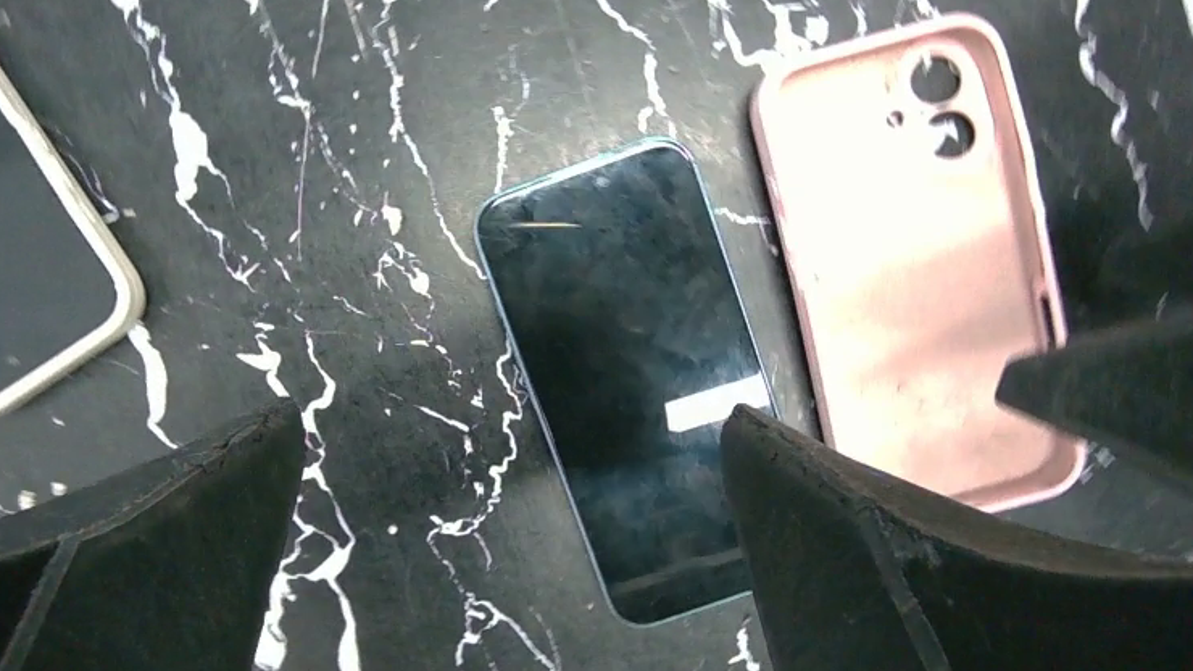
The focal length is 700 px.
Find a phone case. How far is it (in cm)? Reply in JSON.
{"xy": [911, 225], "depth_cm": 21.7}
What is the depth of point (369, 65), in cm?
21.8
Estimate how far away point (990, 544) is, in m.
0.074
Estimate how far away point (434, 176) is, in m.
0.221
